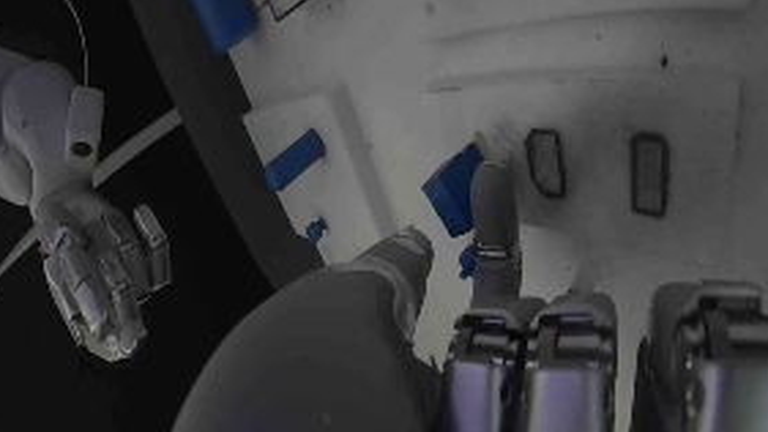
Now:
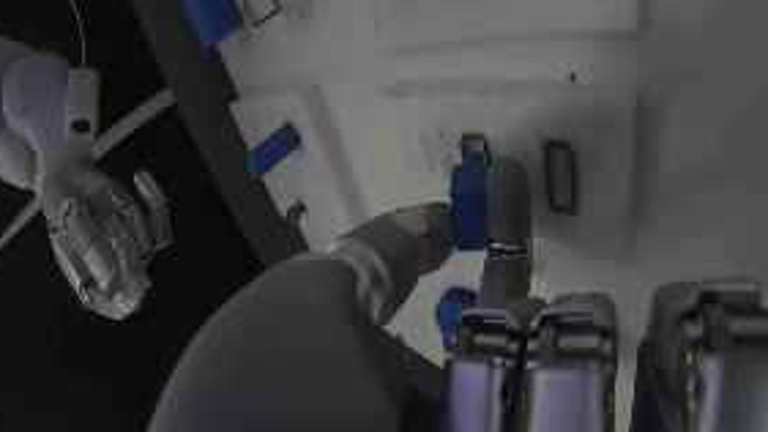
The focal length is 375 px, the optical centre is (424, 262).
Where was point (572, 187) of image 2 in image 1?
[662, 186]
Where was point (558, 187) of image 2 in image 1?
[644, 186]
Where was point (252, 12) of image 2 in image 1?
[274, 5]
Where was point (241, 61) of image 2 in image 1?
[256, 68]
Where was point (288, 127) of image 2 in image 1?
[311, 134]
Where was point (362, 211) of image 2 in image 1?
[390, 225]
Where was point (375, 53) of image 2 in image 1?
[420, 44]
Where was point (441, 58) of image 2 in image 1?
[503, 45]
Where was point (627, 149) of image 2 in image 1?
[729, 140]
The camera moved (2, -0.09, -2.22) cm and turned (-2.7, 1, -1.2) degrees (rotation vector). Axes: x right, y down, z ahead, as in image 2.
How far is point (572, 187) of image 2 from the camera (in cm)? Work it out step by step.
In image 1: (662, 186)
Lens distortion: too large to triangulate
Depth by eye ~ 12.1 cm
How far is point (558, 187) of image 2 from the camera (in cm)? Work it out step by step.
In image 1: (644, 186)
Lens distortion: too large to triangulate
Depth by eye ~ 12.5 cm
